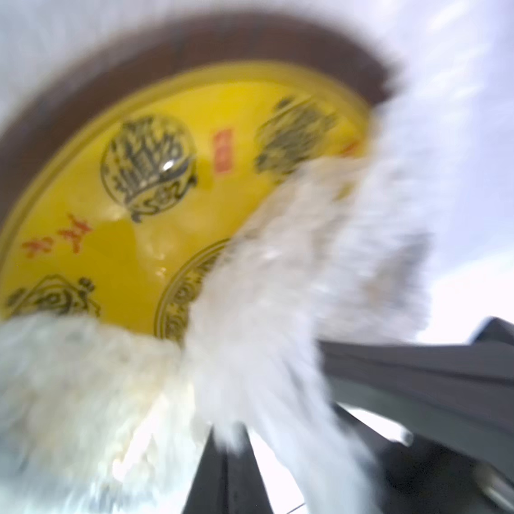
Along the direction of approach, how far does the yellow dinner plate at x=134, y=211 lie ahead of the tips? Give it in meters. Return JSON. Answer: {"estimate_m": 0.015}
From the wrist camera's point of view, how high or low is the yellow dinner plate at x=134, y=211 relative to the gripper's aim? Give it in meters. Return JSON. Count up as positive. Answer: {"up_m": 0.064}
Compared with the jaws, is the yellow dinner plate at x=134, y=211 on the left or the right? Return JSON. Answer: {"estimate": "left"}
